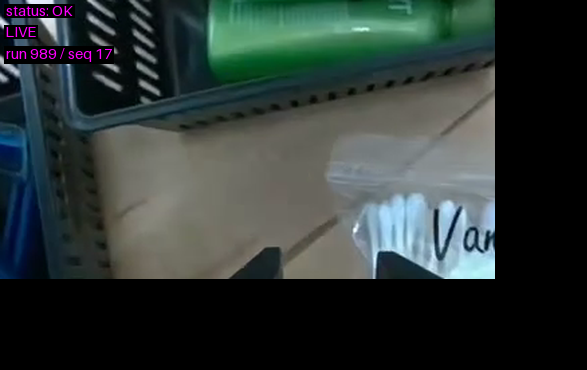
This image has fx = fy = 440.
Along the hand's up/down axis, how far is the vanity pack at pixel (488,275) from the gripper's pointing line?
Down 13 millimetres

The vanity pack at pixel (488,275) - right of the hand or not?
Yes

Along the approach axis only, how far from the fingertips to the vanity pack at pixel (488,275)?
About 18 millimetres

